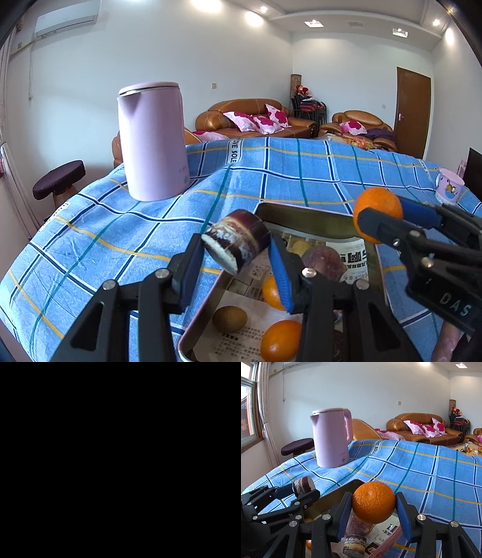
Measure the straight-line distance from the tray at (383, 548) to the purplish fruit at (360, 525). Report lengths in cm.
5.0 centimetres
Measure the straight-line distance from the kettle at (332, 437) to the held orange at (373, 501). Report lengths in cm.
33.4 centimetres
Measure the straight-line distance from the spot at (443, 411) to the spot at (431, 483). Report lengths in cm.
409.6 centimetres
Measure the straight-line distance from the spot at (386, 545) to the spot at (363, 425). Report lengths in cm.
123.4 centimetres
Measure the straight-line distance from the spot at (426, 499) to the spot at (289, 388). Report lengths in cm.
254.6 centimetres
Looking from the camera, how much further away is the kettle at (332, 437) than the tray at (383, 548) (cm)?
27.5 centimetres
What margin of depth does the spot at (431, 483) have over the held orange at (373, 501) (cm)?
17.1 centimetres
